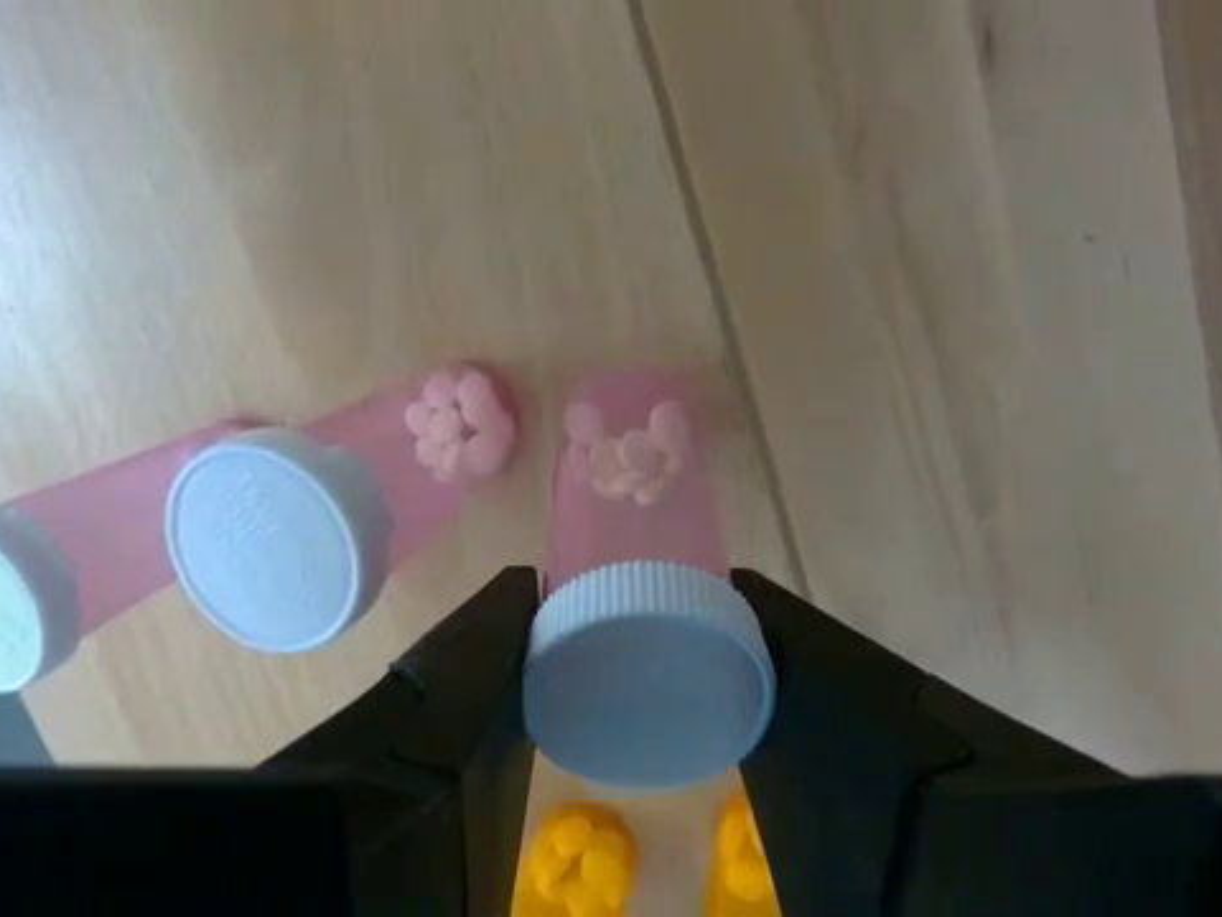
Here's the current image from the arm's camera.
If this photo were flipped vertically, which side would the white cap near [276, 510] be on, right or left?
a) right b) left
b
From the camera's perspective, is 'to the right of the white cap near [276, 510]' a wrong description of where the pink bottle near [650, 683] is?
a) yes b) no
b
